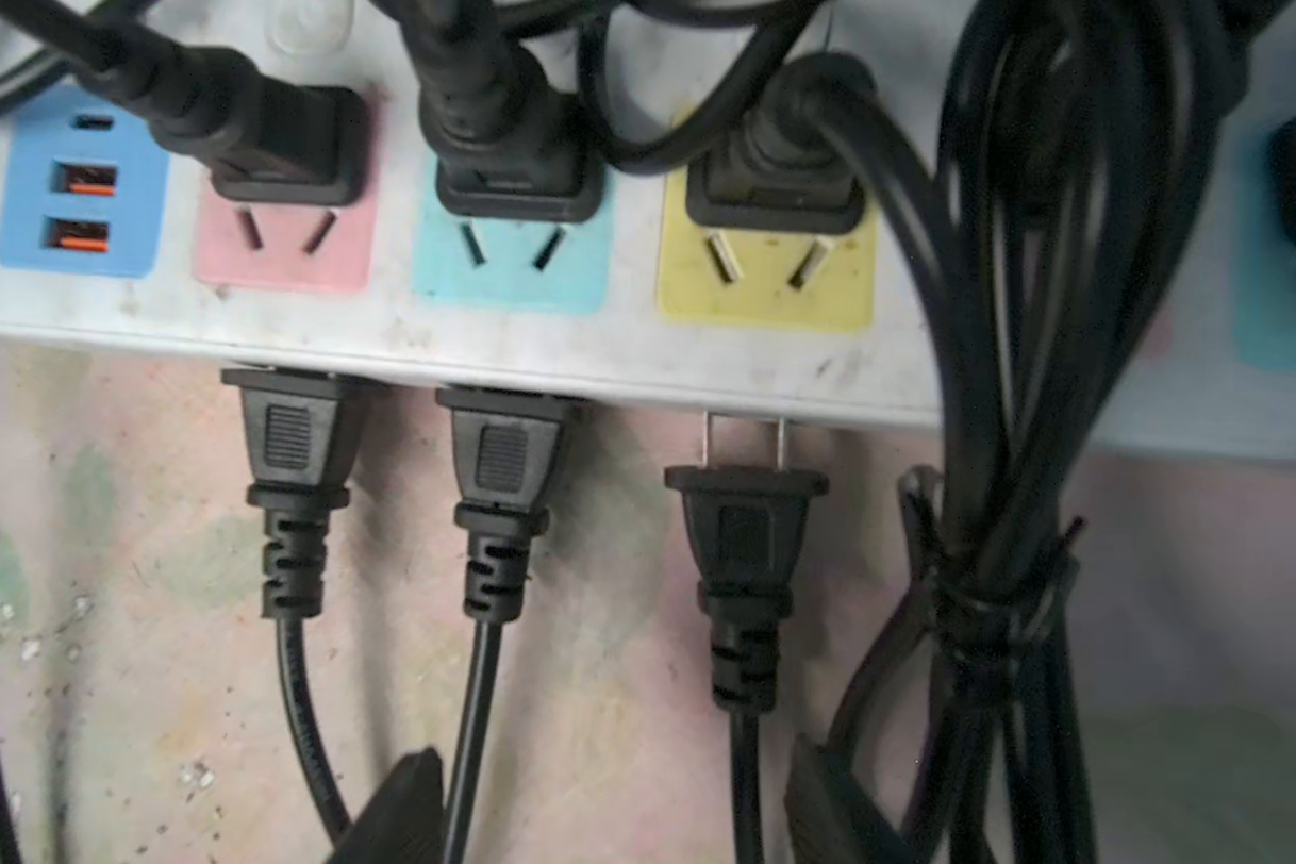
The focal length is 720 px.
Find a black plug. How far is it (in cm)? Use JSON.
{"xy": [278, 138], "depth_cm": 11.3}
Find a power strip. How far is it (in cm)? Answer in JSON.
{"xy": [632, 306], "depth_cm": 12.2}
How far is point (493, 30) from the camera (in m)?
0.09
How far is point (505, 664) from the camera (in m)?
0.15
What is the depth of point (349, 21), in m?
0.13
